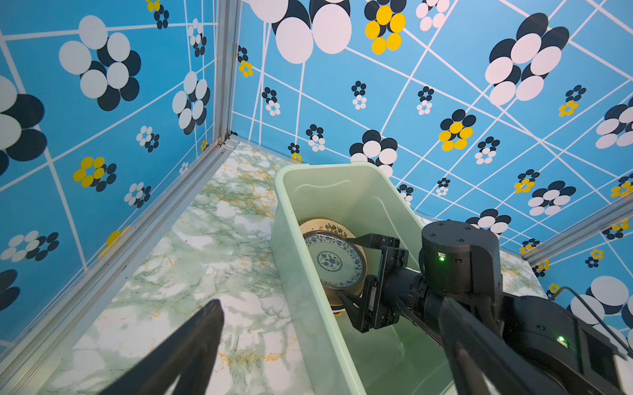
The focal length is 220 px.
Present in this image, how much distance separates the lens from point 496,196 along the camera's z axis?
0.739 meters

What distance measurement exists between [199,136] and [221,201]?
19.8 centimetres

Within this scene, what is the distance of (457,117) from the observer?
0.597 m

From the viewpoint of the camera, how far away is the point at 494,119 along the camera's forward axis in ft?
1.933

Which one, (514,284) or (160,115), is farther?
(514,284)

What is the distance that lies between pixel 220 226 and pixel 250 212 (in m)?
0.074

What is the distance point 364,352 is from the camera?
423mm

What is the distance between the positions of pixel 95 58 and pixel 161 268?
0.308 meters

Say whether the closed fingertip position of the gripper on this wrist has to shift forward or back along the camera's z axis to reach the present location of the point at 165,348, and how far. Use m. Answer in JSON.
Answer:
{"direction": "back", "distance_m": 0.029}

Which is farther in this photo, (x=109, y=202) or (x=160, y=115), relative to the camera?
(x=160, y=115)

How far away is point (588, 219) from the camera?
2.423 ft

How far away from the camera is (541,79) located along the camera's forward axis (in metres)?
0.519

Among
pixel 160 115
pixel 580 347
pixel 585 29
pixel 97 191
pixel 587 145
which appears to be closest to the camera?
pixel 580 347

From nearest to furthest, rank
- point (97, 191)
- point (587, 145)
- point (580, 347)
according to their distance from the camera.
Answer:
point (580, 347)
point (97, 191)
point (587, 145)

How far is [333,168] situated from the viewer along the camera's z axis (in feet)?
1.490

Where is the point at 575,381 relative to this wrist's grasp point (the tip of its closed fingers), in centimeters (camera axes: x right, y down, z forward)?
(18.3, 8.6, 6.8)

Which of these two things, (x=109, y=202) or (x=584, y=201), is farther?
(x=584, y=201)

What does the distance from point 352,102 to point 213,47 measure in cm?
35.5

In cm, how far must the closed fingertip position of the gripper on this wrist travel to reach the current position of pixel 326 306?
18.7

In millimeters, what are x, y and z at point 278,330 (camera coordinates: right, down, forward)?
(-87, 243, 395)

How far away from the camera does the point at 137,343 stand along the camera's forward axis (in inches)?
12.64

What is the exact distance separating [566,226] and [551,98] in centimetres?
50.8

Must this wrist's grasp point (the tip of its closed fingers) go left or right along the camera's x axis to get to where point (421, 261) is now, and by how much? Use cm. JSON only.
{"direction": "right", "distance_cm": 10.8}

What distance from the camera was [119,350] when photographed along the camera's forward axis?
310 millimetres

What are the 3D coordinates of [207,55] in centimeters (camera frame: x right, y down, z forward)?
(-27.0, -27.7, 50.0)

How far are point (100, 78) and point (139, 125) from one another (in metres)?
0.103

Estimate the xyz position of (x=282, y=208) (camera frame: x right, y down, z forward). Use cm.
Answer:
(-6.7, 3.2, 33.4)
